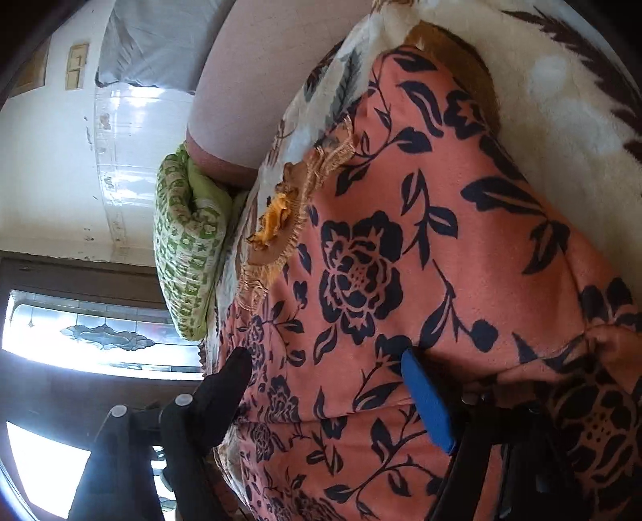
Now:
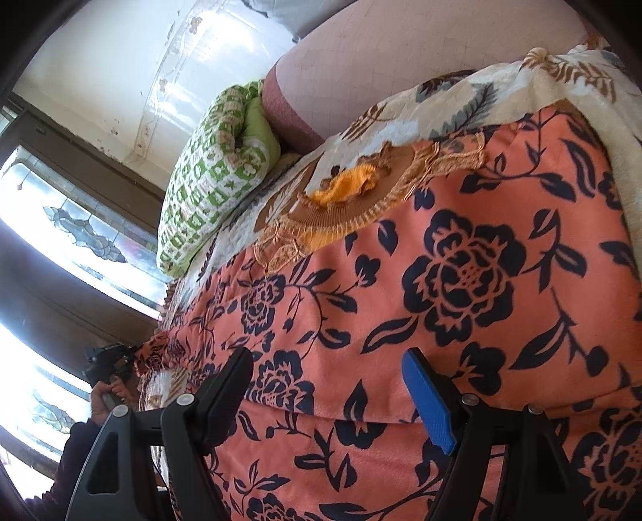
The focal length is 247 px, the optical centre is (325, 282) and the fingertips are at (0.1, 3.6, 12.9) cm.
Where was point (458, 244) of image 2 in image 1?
[341, 251]
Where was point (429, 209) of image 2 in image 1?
[317, 225]
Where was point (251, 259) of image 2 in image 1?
[238, 307]
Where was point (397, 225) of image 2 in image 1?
[307, 246]
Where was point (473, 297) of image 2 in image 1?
[366, 295]
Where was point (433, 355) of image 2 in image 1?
[355, 353]
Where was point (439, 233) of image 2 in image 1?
[327, 246]
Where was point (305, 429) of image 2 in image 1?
[307, 433]
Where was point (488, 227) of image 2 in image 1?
[363, 221]
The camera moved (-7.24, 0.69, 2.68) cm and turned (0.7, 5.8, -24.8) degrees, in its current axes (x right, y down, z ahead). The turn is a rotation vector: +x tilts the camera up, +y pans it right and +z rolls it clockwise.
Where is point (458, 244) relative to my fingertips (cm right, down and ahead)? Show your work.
Match in image 1: (341, 251)
Lens distortion: too large to triangulate
Depth ≈ 12.4 cm
Right of the camera ≈ 7.5 cm
Down from the camera ≈ -2.2 cm
Offset = (right, down, depth) - fingertips = (7.5, -2.2, 12.4) - (0.1, 3.6, 12.9) = (7.4, -5.8, -0.5) cm
Between the fingers? no
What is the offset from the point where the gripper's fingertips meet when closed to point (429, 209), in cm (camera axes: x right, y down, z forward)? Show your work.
Match in image 1: (317, 225)
Lens distortion: too large to triangulate
Depth ≈ 14.6 cm
Right of the camera ≈ 6.8 cm
Down from the camera ≈ -4.8 cm
Offset = (right, down, depth) - fingertips = (6.8, -4.8, 14.6) - (0.1, 3.6, 12.9) = (6.7, -8.4, 1.7) cm
Between the fingers? no
